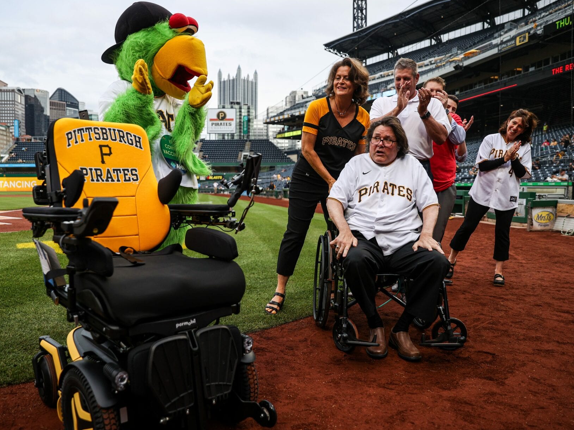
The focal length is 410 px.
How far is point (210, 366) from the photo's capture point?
1.59 meters

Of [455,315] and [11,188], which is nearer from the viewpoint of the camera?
[455,315]

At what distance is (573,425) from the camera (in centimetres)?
193

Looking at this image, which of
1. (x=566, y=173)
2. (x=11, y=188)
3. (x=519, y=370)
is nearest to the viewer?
(x=519, y=370)

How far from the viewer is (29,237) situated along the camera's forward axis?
7457 millimetres

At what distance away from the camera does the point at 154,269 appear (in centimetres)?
172

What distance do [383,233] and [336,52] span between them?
41.6 metres

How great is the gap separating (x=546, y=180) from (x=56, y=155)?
1692 centimetres

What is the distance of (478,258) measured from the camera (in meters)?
6.31

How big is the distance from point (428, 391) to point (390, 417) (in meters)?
0.39

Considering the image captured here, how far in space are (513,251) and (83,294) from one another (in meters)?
6.99

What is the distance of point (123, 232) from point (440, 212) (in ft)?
9.41

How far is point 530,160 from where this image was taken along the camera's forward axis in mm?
4685

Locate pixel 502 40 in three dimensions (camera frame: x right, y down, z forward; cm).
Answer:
(1154, -936, 2290)

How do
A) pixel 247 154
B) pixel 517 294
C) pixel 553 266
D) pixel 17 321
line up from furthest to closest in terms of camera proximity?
pixel 553 266
pixel 517 294
pixel 17 321
pixel 247 154

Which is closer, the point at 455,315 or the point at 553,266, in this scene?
the point at 455,315

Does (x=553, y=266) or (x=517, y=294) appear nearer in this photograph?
(x=517, y=294)

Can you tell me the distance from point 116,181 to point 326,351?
1724mm

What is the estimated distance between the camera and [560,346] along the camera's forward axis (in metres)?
2.91

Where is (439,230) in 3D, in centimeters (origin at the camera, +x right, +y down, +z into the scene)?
(138, 14, 382)

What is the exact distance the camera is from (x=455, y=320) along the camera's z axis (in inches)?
108

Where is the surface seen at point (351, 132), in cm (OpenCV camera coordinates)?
(52, -68, 341)

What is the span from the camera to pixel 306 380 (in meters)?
2.33
